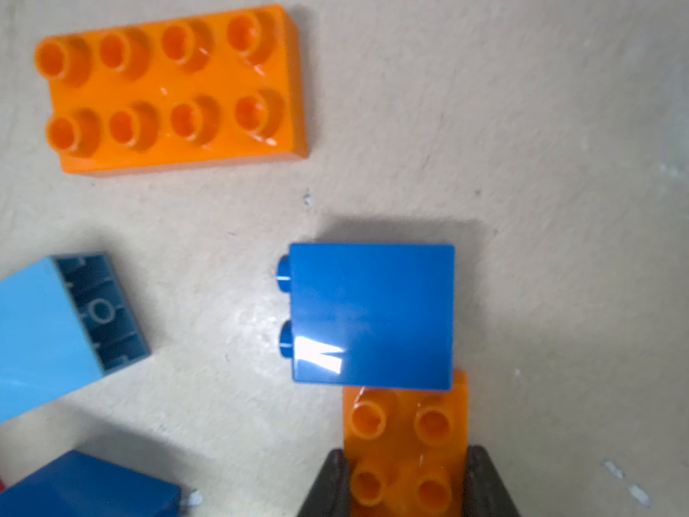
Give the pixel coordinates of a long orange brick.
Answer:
[404, 486]

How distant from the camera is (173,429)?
0.119 metres

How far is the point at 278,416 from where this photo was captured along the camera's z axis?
4.33 inches

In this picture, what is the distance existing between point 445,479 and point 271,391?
54mm

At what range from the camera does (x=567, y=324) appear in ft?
0.283

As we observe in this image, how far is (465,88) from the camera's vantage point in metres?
0.088

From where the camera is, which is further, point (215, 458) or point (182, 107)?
point (215, 458)

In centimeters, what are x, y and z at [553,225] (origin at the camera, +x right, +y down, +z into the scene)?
(5.4, -0.8, 8.5)

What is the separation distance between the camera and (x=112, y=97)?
104mm

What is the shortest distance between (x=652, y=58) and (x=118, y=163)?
0.135m

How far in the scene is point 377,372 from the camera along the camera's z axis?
0.267ft

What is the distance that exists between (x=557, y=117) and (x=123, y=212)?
0.399 ft

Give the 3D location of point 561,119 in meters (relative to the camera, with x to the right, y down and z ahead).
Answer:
(0.054, -0.032, 0.083)

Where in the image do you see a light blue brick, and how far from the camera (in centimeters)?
(26, 335), 11.0 centimeters

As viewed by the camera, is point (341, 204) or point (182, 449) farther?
point (182, 449)

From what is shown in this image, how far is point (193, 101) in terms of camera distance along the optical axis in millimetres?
94

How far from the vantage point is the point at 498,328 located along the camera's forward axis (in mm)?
91

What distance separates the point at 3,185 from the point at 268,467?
110mm
